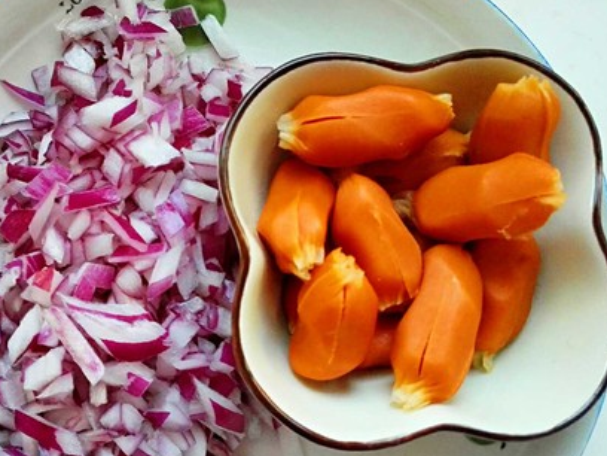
* **the white ceramic bowl @ (560, 303) width across:** 0.123 m
